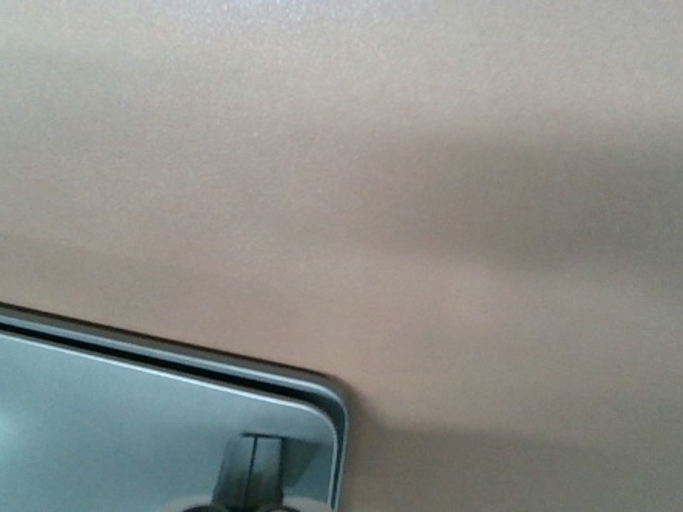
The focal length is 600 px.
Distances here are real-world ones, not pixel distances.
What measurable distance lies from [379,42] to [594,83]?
48mm

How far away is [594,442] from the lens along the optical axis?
15.8 centimetres

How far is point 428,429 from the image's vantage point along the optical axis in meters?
0.17

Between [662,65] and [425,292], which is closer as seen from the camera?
[662,65]

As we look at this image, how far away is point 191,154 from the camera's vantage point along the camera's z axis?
0.16 m

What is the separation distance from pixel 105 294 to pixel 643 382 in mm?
149

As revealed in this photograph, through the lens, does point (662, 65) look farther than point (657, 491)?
No

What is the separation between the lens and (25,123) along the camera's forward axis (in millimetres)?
164

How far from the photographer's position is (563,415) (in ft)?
0.52

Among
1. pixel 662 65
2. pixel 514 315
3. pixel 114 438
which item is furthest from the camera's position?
pixel 114 438

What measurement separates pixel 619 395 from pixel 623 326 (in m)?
0.02

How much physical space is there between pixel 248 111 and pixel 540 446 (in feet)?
0.38

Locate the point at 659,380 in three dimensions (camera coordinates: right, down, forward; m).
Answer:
(0.077, 0.030, 0.150)

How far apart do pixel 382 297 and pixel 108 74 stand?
0.09 metres

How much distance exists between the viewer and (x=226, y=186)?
0.517 ft

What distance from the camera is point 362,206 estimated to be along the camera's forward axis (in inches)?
5.98

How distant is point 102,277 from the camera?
174mm

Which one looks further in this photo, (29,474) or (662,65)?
(29,474)

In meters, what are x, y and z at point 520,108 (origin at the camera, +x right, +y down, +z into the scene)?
(0.040, -0.033, 0.138)

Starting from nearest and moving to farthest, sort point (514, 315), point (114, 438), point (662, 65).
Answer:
point (662, 65) < point (514, 315) < point (114, 438)

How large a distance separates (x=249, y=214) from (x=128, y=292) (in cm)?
4.7

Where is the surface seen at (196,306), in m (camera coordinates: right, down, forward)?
(-0.042, 0.015, 0.170)

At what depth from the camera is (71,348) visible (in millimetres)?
172
